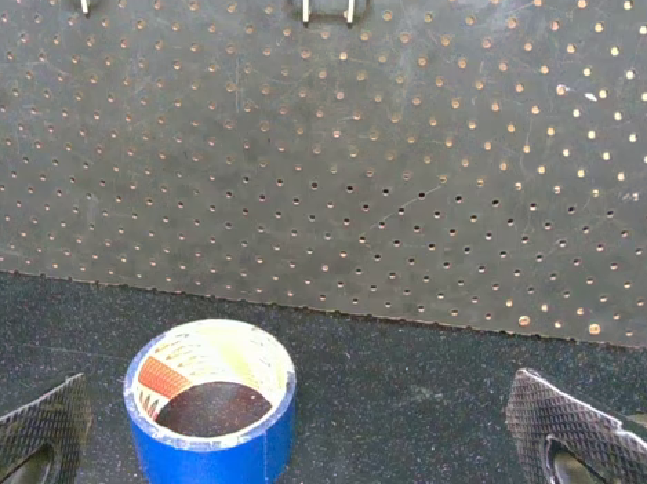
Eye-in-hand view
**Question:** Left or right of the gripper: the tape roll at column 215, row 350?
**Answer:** left

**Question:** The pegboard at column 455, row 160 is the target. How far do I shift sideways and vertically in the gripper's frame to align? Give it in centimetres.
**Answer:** right by 10.3, down by 2.6

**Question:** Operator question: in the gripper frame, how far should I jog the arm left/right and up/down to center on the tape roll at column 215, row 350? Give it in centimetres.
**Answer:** left by 5.6, down by 12.1

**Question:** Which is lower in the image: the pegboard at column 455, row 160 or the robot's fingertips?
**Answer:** the robot's fingertips

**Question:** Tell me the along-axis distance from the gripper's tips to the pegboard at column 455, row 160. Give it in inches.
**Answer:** 9.1

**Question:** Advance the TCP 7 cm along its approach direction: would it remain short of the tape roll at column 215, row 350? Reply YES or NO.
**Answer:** YES

